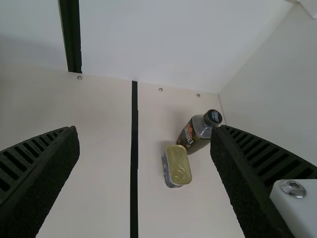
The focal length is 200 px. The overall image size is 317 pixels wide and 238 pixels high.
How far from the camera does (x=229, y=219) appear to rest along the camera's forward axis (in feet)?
1.616

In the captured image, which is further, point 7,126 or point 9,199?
point 7,126

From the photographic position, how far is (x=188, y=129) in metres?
0.483

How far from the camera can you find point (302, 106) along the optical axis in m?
0.413

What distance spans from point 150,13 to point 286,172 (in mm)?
466

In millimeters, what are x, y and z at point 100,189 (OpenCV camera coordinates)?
(-132, 162, 442)

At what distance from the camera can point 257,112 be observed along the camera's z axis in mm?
533

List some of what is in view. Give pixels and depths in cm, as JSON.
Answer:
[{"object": "tin", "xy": [178, 166], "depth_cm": 47.7}]

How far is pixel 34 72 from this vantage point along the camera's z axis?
0.551 meters

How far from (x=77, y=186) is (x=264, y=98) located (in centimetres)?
51.3

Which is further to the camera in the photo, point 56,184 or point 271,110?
point 271,110

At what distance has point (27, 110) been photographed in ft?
1.604

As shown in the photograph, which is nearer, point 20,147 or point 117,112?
point 20,147

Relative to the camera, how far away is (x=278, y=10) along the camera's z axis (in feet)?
1.512

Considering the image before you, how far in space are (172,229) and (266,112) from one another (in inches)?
14.66

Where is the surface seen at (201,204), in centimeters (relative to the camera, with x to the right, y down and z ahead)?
(10.8, 21.7, 49.2)

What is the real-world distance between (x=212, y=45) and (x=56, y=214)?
21.86 inches

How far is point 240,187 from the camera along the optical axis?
0.248 ft
